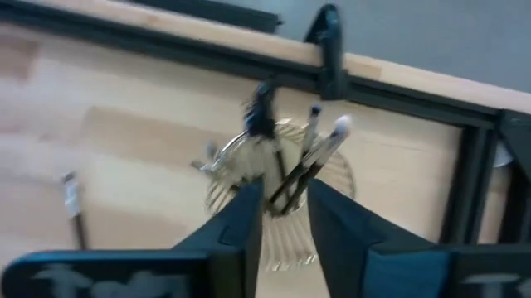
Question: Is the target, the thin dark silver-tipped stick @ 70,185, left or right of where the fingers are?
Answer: left

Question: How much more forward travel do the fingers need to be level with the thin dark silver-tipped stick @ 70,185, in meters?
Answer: 0.112

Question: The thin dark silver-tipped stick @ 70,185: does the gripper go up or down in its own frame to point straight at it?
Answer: down

